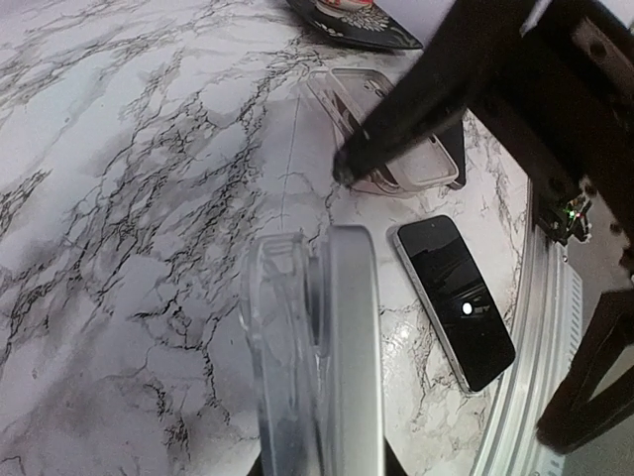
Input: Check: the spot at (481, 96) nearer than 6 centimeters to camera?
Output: No
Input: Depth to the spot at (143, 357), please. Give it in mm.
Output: 163 millimeters
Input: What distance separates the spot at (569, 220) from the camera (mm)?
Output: 398 millimeters
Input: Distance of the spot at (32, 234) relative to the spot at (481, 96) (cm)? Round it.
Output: 27 centimeters
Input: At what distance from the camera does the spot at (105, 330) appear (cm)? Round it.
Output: 16 centimeters
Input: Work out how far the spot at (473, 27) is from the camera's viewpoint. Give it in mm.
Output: 69 millimeters
